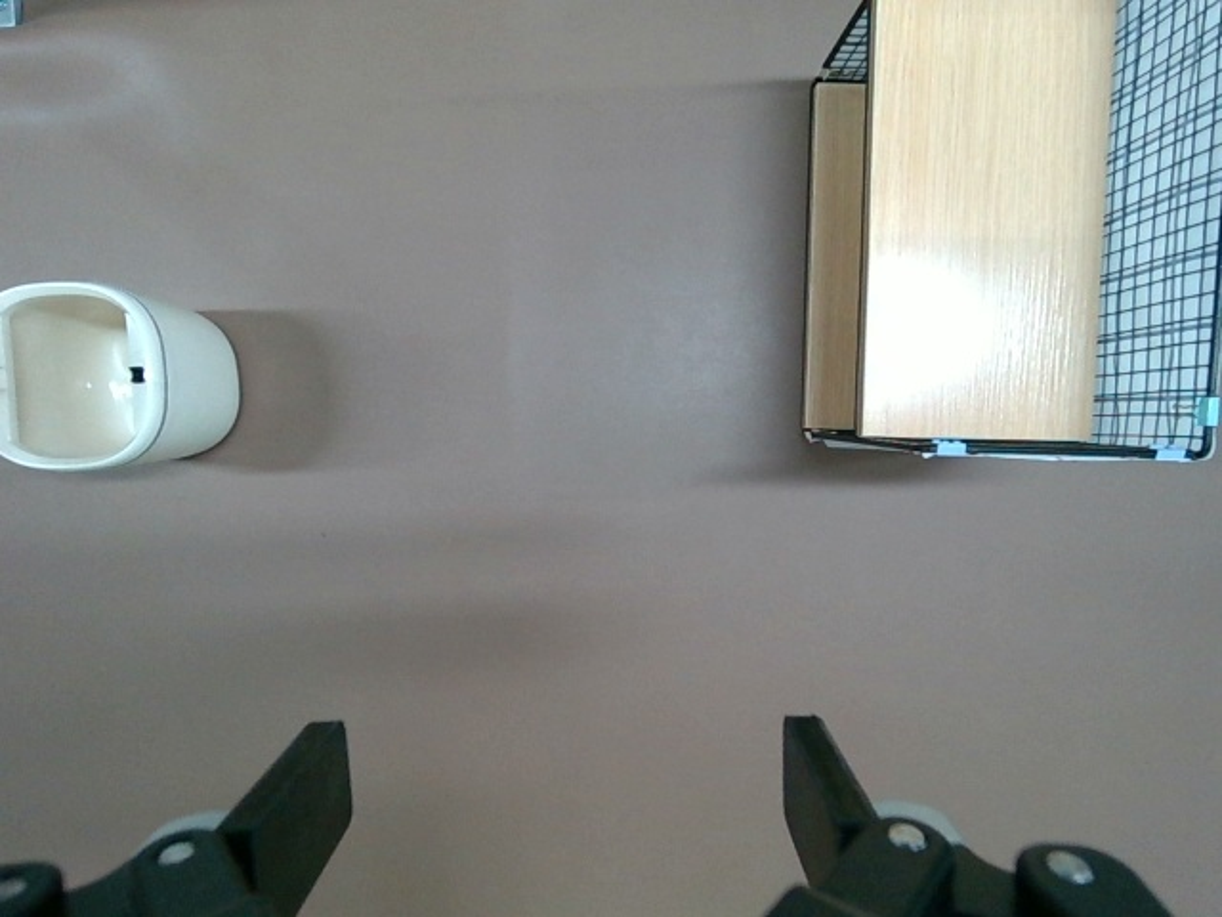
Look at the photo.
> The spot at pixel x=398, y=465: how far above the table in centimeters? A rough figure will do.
0
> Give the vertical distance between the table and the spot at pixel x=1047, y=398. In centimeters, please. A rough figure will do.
15
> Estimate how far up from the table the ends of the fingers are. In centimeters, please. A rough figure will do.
49
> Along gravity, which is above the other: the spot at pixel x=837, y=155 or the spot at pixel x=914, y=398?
spot at pixel x=914, y=398
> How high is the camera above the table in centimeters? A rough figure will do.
64
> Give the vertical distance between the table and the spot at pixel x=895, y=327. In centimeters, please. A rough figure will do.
15
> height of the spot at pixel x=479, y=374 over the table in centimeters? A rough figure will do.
0
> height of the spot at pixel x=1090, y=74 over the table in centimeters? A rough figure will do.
15
